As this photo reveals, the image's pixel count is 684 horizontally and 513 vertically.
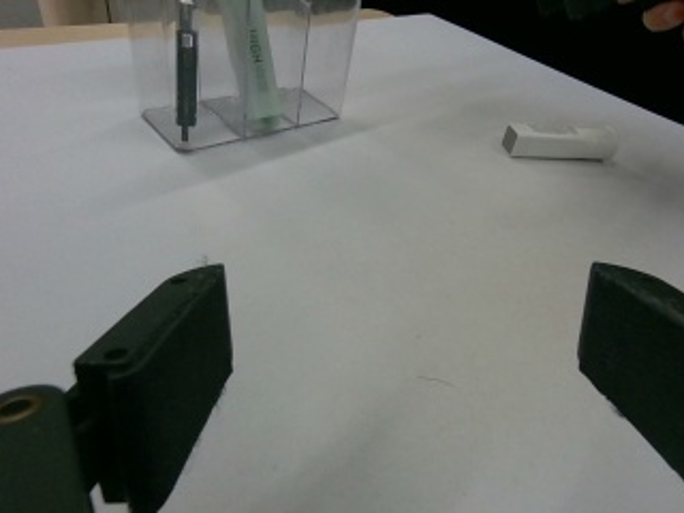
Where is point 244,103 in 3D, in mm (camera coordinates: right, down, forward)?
(-58, -92, 283)

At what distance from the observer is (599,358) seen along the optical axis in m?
0.092

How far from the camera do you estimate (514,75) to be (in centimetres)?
49.1

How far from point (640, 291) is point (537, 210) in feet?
0.751

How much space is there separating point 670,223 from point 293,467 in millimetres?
305

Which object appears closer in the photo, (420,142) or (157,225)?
(157,225)

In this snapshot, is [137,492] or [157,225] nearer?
[137,492]

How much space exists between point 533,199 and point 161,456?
0.952 ft

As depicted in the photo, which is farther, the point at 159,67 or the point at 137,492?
the point at 159,67

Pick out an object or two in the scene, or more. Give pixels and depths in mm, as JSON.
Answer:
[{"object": "holder", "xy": [240, 73], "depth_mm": 268}]

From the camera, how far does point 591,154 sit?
13.73 inches

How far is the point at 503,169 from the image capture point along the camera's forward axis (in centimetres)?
32.9

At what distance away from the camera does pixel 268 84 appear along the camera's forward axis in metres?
0.285

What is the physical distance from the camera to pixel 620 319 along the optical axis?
0.085 m

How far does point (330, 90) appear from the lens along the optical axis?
0.322m

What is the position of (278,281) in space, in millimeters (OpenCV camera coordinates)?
(-28, 11, 214)

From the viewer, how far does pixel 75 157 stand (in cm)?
26.0

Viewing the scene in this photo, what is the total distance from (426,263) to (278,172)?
0.107 meters
